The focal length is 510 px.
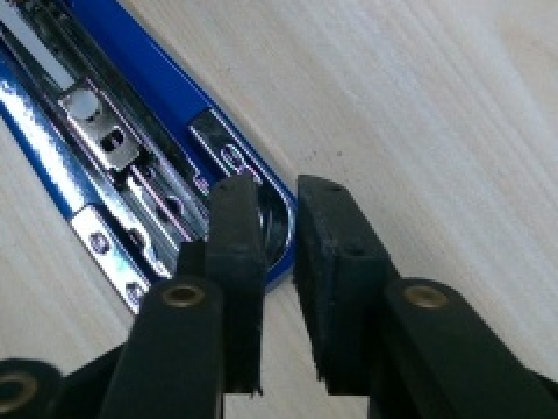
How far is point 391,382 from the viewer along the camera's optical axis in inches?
2.81

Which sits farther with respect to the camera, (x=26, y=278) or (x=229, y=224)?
(x=26, y=278)

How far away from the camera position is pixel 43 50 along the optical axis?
138 millimetres

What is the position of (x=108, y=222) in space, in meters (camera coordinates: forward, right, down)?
(0.145, -0.050, 0.004)

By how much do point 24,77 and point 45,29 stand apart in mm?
16

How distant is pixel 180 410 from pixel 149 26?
0.473 ft

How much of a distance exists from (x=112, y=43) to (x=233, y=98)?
4.2 centimetres

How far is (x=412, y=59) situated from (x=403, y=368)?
0.398 feet

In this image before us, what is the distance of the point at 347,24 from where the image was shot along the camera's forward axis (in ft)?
0.538

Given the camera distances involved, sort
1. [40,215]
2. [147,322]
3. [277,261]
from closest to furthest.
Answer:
[147,322] → [277,261] → [40,215]

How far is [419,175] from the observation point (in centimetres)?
15.9

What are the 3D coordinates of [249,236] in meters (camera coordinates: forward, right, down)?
(0.078, -0.005, 0.004)

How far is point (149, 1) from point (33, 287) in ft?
0.336

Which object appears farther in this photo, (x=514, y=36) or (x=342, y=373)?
(x=514, y=36)

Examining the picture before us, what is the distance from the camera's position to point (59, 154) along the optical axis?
14.6 centimetres

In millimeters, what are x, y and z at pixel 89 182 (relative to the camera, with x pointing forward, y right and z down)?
(145, -56, -8)

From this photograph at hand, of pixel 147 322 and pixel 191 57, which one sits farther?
pixel 191 57

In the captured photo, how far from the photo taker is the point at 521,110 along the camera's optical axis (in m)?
0.160

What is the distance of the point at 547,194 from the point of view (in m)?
0.158

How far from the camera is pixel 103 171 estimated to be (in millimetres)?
144

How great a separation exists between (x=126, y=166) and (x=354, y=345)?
9.1 centimetres

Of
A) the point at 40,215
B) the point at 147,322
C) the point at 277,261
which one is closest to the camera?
the point at 147,322

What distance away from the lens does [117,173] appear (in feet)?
0.470
